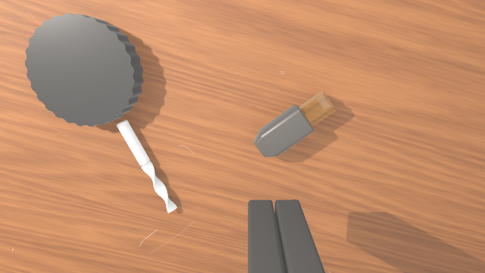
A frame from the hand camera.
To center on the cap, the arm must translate left.
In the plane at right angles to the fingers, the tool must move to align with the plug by 1 cm to the right and 3 cm up.
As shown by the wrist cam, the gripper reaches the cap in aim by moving up.
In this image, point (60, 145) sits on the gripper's left.
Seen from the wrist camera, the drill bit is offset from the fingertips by 7 cm to the left.
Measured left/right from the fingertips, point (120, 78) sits 8 cm to the left.
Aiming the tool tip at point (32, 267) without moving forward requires 16 cm to the left and 7 cm down.
